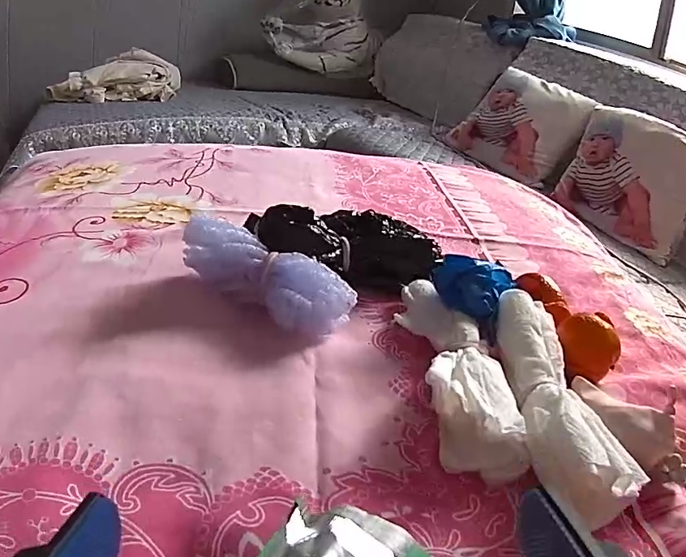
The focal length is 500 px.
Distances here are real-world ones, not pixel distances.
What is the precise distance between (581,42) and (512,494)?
7.274 ft

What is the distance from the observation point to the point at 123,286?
0.334 metres

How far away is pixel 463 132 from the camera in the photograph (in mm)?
1535

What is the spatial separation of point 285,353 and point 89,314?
0.136 m

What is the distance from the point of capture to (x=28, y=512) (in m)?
0.167

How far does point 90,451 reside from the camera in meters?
0.206

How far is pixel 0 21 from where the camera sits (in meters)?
1.603

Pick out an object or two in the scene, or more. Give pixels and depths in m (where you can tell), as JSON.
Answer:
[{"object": "black plastic bag", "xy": [351, 237], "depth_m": 0.385}, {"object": "pink floral blanket", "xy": [156, 387], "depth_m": 0.252}, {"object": "lilac foam net", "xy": [266, 282]}]

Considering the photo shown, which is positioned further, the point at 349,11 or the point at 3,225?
the point at 349,11

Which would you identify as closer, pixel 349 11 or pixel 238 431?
pixel 238 431

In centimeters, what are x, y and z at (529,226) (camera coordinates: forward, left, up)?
(55.0, -21.5, 6.5)

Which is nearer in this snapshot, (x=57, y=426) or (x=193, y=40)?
(x=57, y=426)

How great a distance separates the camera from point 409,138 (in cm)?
153.7

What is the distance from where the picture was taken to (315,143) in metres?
1.550

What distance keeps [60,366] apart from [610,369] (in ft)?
1.178

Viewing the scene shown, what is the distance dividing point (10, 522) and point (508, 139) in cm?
149.8

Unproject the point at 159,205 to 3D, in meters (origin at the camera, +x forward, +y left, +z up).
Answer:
(0.464, 0.178, 0.076)

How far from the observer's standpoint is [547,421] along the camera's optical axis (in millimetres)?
220
